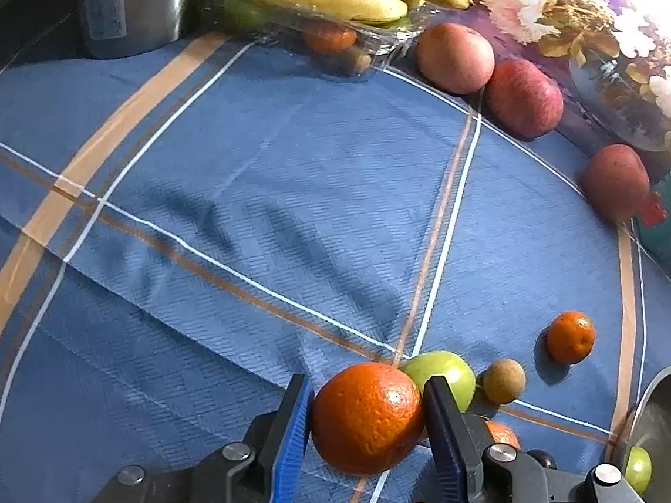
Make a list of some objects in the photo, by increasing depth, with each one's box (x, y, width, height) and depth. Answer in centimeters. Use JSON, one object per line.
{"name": "green lime", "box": [624, 447, 28, 48], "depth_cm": 18.8}
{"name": "red apple", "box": [416, 23, 79, 72], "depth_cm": 25.6}
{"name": "red apple", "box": [485, 59, 79, 81], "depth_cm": 27.0}
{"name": "red apple", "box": [580, 144, 69, 81], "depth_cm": 27.7}

